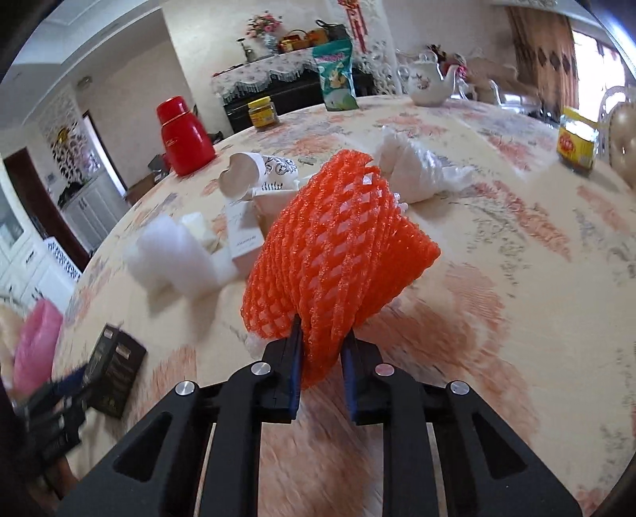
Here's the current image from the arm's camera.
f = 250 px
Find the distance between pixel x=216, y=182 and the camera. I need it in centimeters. 44.9 centimetres.
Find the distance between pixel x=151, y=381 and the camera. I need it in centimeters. 16.0 centimetres.
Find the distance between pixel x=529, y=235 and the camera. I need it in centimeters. 17.1 centimetres.
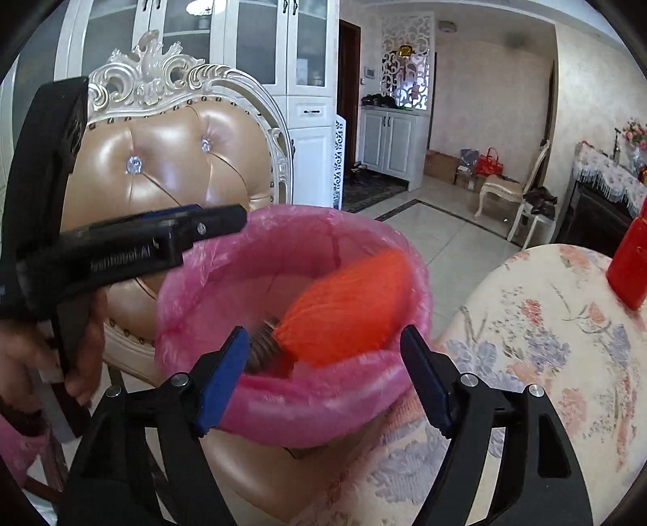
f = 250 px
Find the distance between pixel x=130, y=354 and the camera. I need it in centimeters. 26.2 centimetres.
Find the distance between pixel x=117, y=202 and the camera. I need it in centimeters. 21.4 centimetres.
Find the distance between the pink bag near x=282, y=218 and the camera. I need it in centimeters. 28.5 centimetres.
